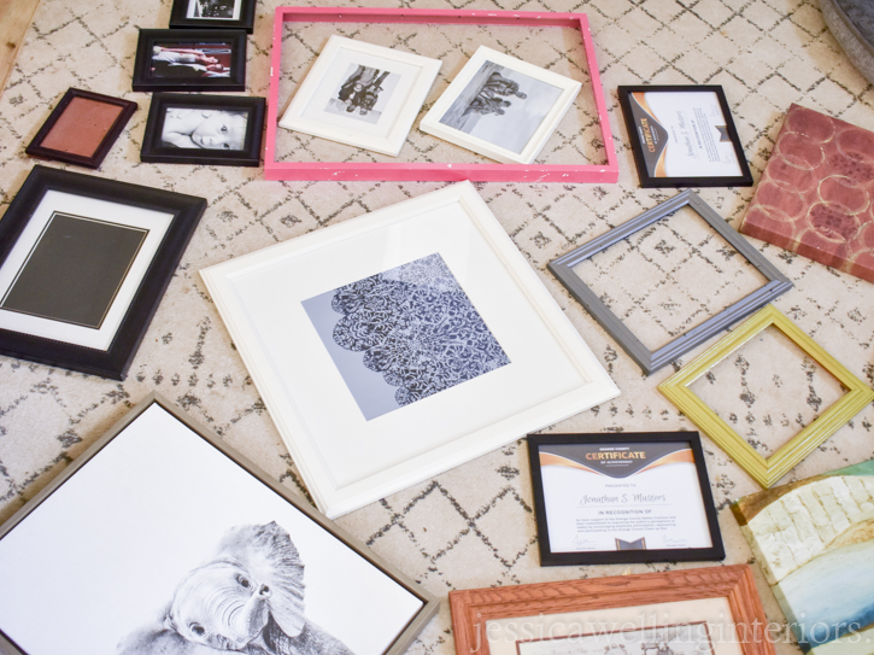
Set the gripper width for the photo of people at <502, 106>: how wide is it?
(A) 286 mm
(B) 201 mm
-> (B) 201 mm
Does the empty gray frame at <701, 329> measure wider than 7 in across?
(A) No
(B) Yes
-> (B) Yes
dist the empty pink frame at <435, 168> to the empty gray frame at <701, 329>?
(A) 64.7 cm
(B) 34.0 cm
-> (A) 64.7 cm
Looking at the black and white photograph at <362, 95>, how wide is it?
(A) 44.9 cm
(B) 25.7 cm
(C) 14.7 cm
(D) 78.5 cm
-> (B) 25.7 cm
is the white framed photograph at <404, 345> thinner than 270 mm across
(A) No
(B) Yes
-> (A) No
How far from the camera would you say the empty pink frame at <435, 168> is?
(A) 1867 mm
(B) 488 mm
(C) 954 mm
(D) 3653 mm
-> (A) 1867 mm
